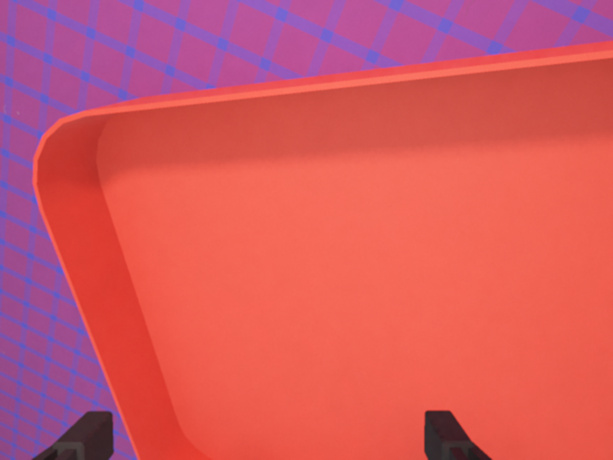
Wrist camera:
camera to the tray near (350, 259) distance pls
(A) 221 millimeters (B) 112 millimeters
A
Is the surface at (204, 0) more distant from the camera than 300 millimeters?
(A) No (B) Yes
A
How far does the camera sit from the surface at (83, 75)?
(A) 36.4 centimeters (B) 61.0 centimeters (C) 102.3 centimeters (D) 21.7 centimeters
D
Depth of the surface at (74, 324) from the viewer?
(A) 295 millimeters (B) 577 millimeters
A
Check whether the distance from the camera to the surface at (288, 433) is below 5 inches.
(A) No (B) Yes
A
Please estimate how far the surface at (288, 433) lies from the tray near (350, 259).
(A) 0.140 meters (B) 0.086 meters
A
